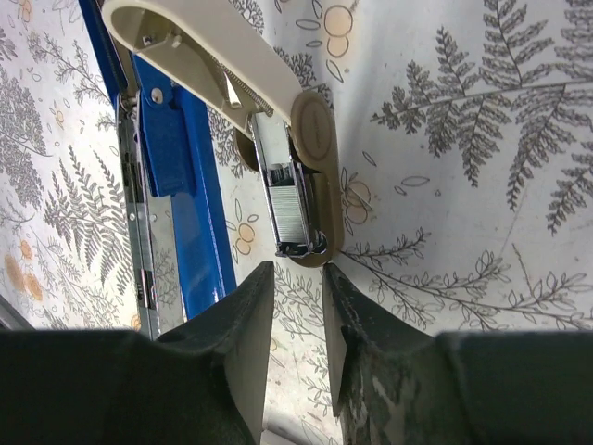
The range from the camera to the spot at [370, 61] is 120 millimeters.
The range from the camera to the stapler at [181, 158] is 161 millimeters.
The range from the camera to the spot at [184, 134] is 162 millimeters.
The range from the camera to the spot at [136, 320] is 252 millimeters.
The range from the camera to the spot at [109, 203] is 230 millimeters.
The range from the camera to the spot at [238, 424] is 72 millimeters.
